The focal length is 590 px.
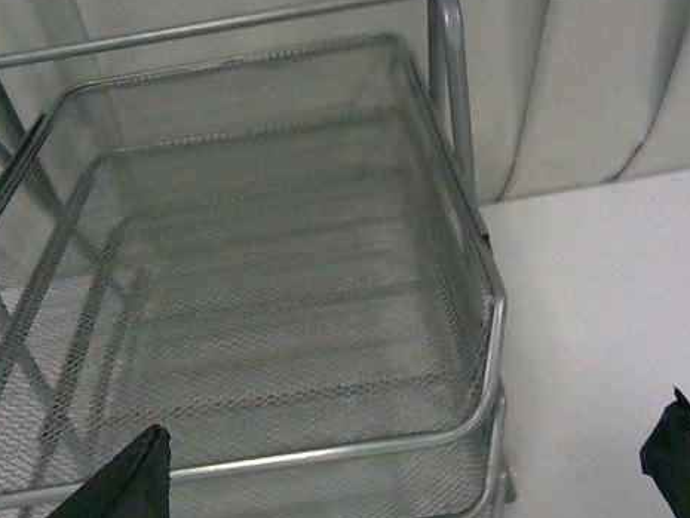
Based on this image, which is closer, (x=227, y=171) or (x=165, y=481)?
(x=165, y=481)

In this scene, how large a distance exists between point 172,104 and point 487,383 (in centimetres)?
35.5

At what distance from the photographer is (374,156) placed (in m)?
0.52

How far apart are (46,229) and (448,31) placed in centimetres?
28.8

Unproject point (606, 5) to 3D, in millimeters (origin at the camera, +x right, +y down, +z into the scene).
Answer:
(190, -185, 442)

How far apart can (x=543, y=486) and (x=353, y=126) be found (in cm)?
30.7

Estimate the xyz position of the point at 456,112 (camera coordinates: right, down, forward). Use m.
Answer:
(0.059, -0.077, 0.318)

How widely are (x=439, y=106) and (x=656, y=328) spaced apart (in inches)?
9.77

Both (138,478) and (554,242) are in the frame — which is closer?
(138,478)

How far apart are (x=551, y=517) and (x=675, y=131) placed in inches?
14.44

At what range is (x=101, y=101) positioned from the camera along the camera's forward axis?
1.532 feet

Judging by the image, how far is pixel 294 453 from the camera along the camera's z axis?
228mm

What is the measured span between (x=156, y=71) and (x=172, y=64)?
0.047 feet

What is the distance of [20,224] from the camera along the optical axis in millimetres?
368

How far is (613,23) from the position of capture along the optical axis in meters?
0.45

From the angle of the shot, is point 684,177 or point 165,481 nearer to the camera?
point 165,481

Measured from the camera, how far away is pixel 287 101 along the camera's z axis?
47.7cm

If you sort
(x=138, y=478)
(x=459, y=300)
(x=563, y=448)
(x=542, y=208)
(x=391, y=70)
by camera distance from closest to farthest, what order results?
(x=138, y=478)
(x=459, y=300)
(x=563, y=448)
(x=391, y=70)
(x=542, y=208)

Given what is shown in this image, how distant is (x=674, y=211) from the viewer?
1.797 ft

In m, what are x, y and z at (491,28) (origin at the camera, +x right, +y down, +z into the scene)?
(0.109, -0.170, 0.449)

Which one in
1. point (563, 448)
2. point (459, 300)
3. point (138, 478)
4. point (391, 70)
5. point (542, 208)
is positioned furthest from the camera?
point (542, 208)

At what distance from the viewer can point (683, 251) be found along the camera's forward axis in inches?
19.99

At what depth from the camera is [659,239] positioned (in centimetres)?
52.2
